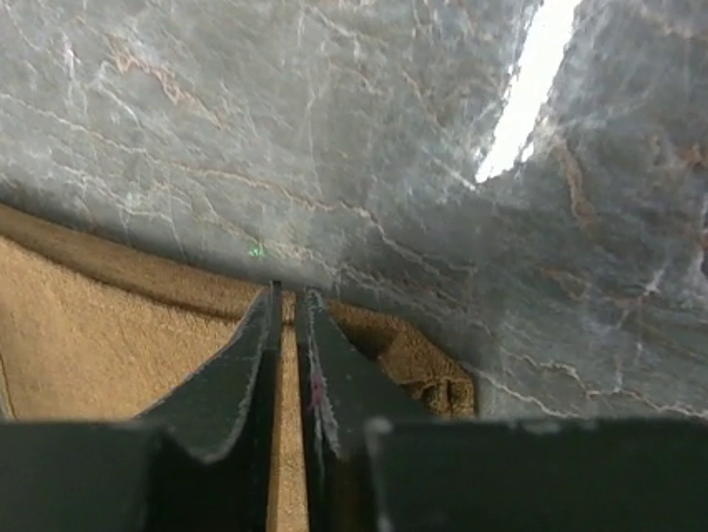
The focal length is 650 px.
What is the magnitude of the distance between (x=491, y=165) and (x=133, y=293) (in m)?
0.124

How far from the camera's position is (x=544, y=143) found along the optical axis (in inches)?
4.59

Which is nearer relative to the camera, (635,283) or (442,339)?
(635,283)

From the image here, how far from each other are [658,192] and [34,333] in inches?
9.21

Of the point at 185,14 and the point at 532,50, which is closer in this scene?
the point at 532,50

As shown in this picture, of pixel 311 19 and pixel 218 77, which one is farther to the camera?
pixel 218 77

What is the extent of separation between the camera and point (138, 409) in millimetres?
82

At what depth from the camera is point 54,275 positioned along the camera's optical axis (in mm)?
220

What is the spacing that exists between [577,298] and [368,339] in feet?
0.161

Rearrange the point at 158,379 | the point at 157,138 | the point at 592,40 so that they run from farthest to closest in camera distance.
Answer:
the point at 158,379, the point at 157,138, the point at 592,40

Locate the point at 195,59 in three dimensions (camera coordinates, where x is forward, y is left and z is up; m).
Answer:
(0.162, 0.041, 0.054)

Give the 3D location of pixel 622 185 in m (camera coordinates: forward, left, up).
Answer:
(0.111, -0.045, 0.014)

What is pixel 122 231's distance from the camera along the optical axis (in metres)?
0.216

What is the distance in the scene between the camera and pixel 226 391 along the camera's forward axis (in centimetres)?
9.0

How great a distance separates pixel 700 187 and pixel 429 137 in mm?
48

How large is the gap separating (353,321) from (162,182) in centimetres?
7.8

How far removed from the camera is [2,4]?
21.2 cm

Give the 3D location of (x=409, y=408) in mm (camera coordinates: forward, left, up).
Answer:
(87, -7, -18)

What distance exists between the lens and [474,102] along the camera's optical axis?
0.398 feet

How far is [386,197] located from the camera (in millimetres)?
142

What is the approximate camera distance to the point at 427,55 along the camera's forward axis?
0.404 feet

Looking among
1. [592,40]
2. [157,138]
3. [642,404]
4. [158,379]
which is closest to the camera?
[592,40]
